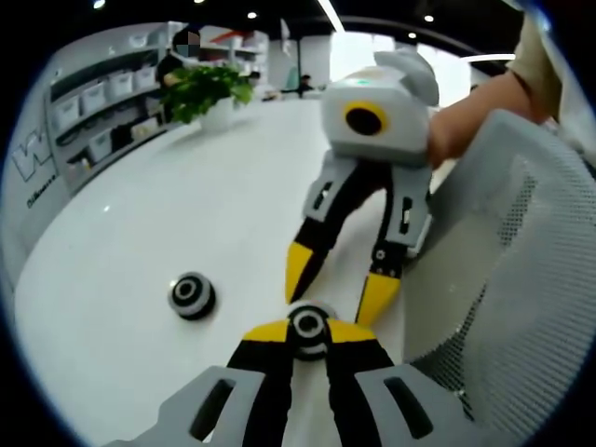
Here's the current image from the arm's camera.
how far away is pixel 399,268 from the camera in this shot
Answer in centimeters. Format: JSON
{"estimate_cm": 11.6}
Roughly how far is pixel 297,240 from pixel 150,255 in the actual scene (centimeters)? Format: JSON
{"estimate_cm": 19.0}
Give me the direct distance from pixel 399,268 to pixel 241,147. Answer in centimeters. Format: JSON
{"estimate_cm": 46.6}
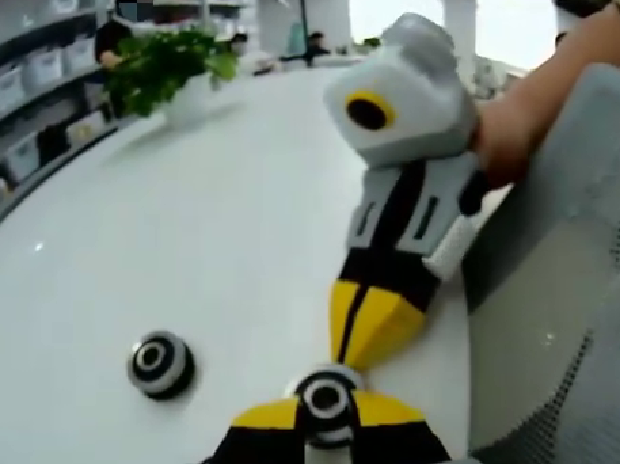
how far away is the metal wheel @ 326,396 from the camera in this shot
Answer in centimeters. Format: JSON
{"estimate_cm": 12.1}
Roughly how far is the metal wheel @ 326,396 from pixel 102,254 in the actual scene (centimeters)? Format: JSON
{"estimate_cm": 28.7}
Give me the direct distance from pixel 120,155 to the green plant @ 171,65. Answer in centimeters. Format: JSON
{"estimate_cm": 26.2}
